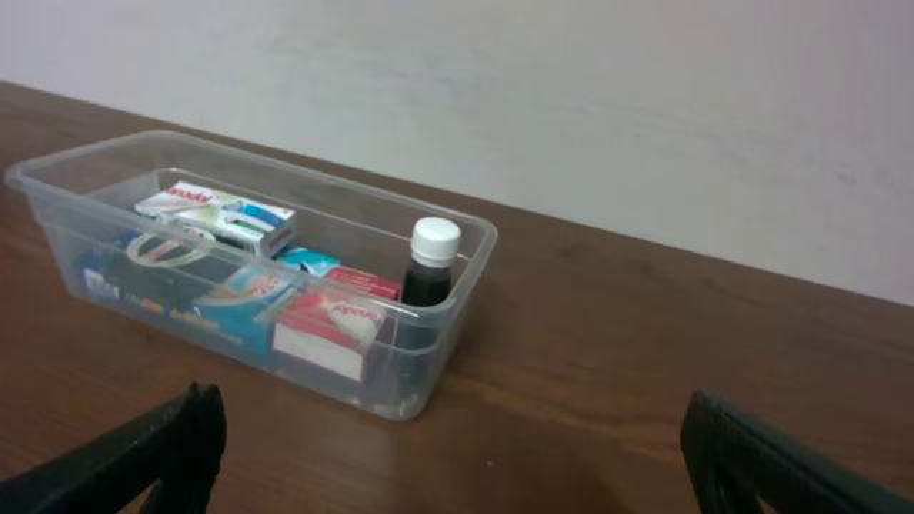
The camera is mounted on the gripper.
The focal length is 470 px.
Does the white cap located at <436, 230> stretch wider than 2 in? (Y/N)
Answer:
N
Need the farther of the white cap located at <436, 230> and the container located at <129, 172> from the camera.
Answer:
container
